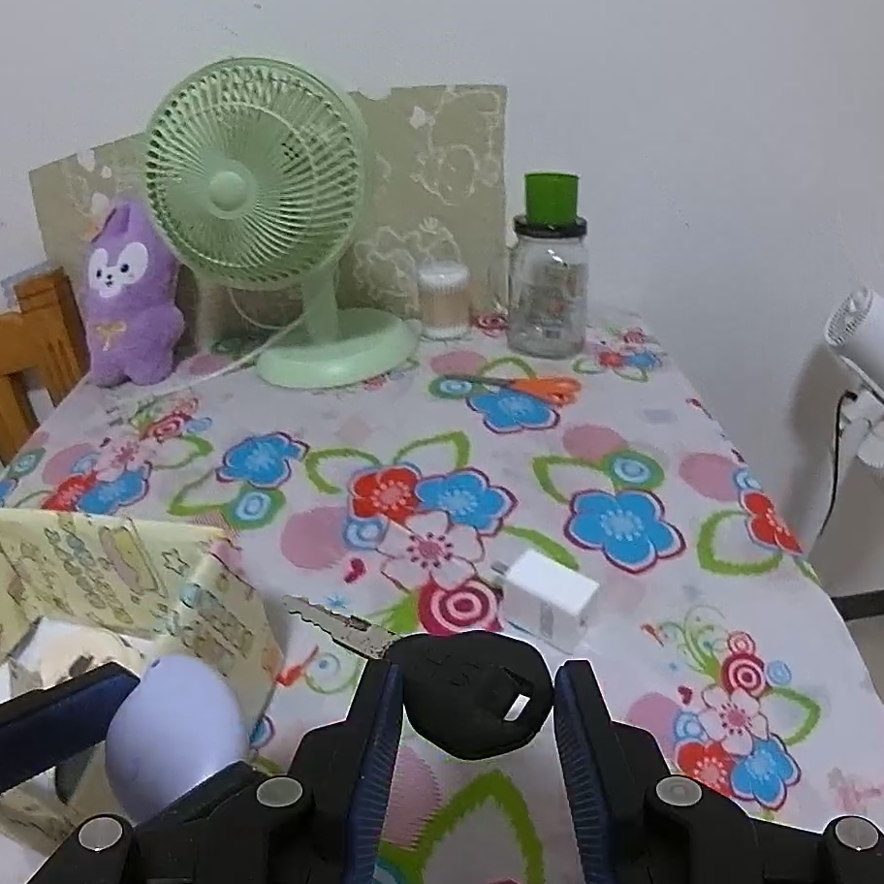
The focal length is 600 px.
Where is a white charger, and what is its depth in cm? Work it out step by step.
Pixel: (551, 610)
Edge pixels: (497, 575), (588, 622)
Apparent size = √((588 − 497)² + (622 − 575)²) = 102 px
Real size ≈ 5.3 cm
Depth = focal length × real size / apparent size = 600 × 5.3 / 102 = 31.2 cm
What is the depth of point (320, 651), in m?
0.32
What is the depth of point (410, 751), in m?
0.27
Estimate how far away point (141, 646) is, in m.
0.30
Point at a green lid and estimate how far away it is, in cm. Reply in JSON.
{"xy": [552, 199], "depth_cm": 49.2}
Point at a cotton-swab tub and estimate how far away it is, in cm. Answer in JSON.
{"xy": [441, 299], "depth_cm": 61.0}
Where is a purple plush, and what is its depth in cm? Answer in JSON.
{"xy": [129, 290], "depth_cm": 53.7}
